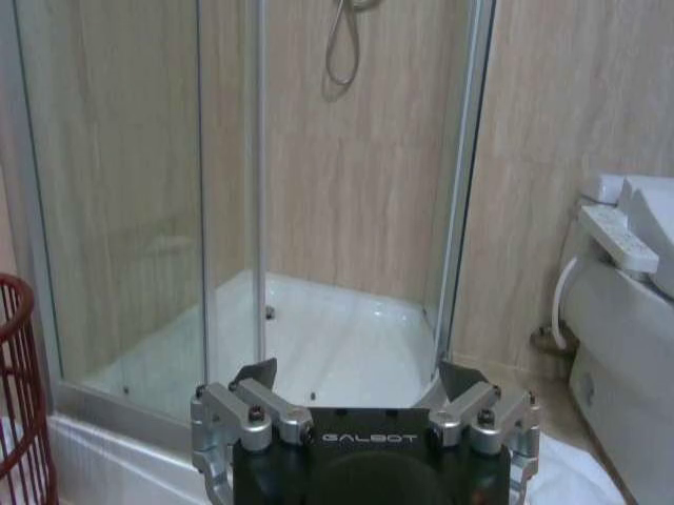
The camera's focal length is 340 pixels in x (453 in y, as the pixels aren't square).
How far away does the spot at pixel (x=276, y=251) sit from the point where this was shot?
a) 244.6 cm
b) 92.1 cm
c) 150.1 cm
c
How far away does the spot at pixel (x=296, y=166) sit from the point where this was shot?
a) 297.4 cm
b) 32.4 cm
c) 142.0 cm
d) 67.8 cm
c
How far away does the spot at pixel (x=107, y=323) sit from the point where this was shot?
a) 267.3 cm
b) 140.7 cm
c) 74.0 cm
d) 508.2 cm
c
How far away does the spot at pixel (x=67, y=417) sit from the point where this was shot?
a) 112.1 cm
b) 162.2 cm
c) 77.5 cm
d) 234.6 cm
c
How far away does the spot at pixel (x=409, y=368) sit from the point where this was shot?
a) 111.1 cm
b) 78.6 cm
a
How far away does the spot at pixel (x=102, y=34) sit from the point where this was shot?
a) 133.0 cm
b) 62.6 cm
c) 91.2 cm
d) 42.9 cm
b
